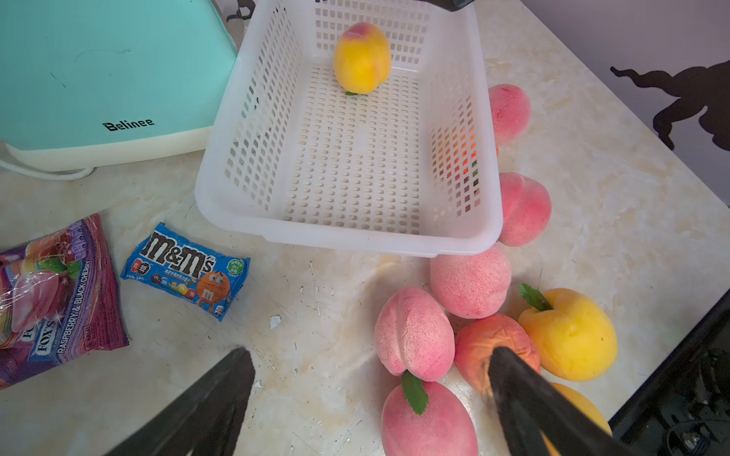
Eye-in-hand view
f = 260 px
Planning a pinch grasp on the fuzzy pink round peach at (414, 333): how wide is it (inches)? 2.8 inches.
From where this photo was taken, how far away is the white basket (inches)? 13.1 inches.
How far is the green leaf at (414, 391) from me, looking through this camera (inches)? 8.1 inches.
